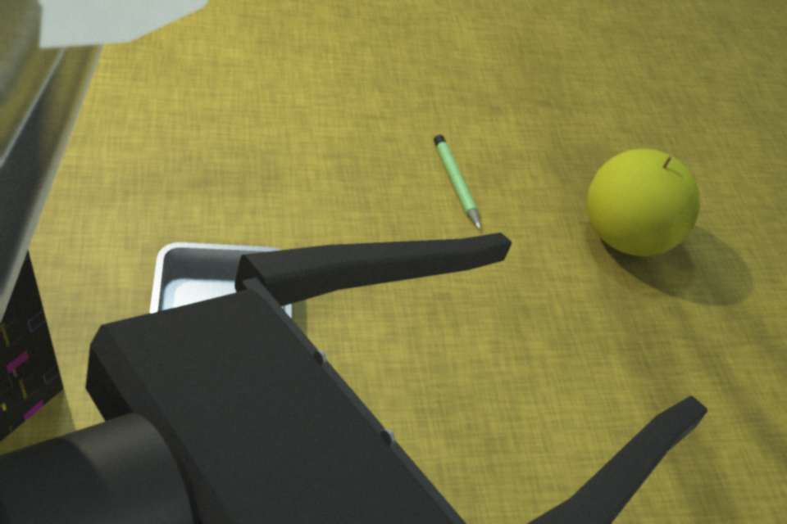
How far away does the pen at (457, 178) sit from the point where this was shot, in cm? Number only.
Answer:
64.2
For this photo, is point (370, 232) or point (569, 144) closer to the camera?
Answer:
point (370, 232)
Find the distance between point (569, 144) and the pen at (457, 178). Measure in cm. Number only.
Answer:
12.6
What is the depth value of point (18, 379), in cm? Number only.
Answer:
43.5
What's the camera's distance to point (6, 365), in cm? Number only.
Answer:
41.8
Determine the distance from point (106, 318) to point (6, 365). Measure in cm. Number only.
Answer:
10.1
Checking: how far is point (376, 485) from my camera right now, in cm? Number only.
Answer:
21.0
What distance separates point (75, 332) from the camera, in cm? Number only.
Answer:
50.6
